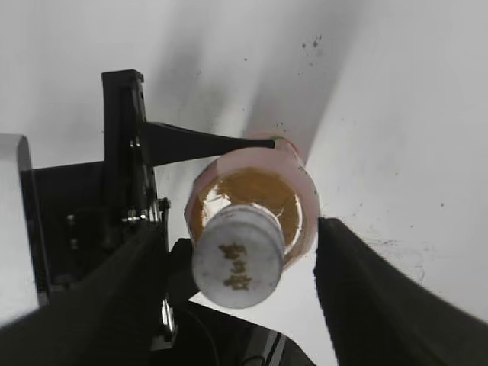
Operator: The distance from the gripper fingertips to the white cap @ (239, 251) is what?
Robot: 5 millimetres
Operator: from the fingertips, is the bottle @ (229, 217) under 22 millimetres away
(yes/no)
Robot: yes
